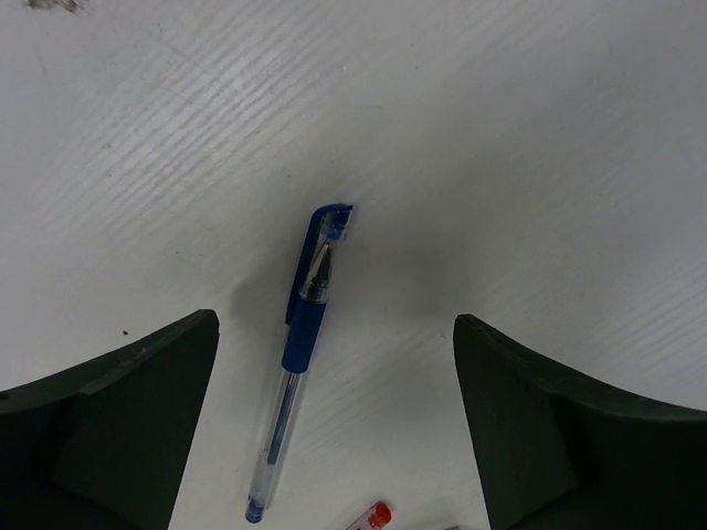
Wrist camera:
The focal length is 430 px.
Q: So how far away from us is the blue pen at 301,331 in this picture? Tell me briefly.
A: Looking through the camera, the blue pen at 301,331 is about 15.4 cm away.
Q: So how far away from us is point 93,311 in this picture? Tell me briefly.
A: Looking through the camera, point 93,311 is about 16.3 cm away.
Q: So how far away from us is point 594,70 in this picture? Tell me briefly.
A: Looking through the camera, point 594,70 is about 12.6 cm away.
Q: So how far away from us is point 471,315 in this picture? Tell me briefly.
A: Looking through the camera, point 471,315 is about 14.2 cm away.
